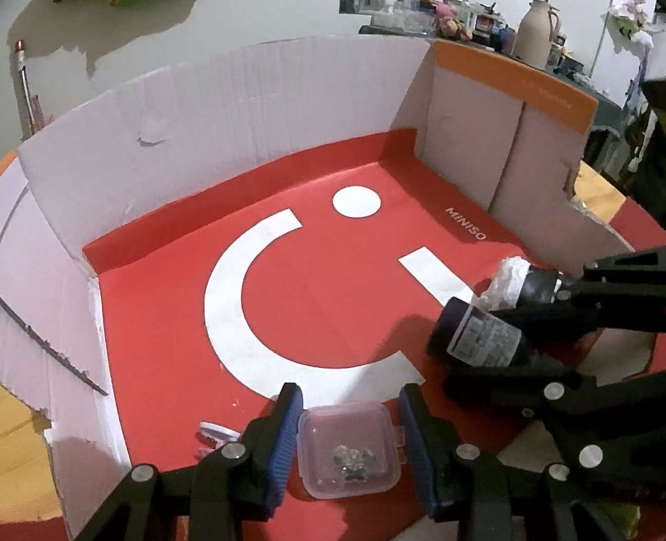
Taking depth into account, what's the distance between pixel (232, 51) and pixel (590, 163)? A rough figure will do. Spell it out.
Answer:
one thousand eight hundred ninety millimetres
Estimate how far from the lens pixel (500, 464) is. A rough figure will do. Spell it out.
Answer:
sixty-two millimetres
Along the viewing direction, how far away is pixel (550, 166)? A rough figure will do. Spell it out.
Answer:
one hundred fifty-four millimetres
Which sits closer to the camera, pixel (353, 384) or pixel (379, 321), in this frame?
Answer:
pixel (353, 384)
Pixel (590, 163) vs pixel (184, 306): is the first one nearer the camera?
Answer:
no
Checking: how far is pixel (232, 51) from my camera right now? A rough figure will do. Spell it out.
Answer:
one hundred forty millimetres
